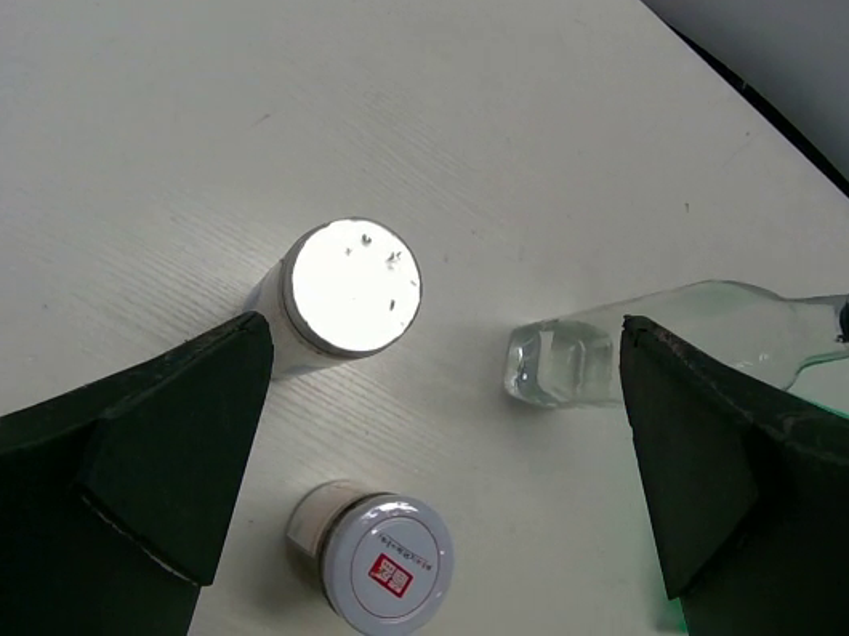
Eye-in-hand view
the silver-lidded shaker @ (353,287) approach depth from fingertips: 71 mm.
the silver-lidded shaker @ (353,287) left/right of gripper: Left.
the small jar @ (385,561) from gripper fingertips: 189 mm.
